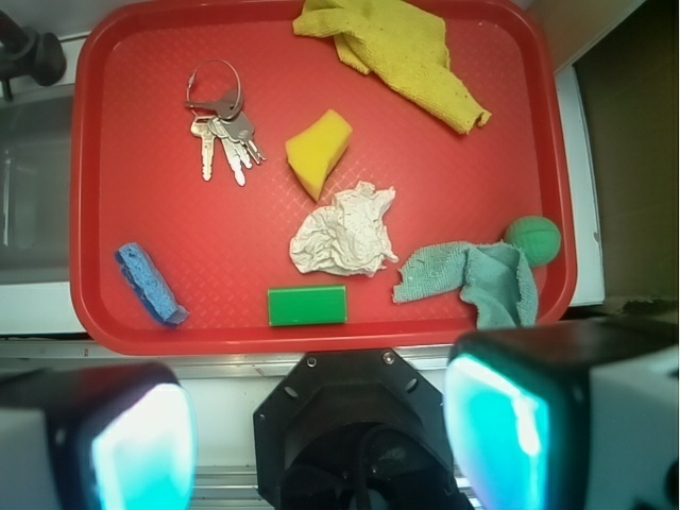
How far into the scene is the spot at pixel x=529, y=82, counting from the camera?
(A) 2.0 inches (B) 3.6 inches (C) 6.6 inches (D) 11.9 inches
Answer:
D
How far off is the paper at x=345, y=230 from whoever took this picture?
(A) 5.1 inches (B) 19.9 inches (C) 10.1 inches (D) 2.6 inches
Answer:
C
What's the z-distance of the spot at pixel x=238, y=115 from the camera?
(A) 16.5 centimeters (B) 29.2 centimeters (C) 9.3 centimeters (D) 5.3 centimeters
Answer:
B
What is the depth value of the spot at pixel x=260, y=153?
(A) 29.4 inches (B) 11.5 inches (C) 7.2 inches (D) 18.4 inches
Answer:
B
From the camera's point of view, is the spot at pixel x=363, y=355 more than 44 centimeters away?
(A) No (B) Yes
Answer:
A
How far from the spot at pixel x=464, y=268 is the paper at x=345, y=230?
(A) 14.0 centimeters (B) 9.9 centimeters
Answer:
B
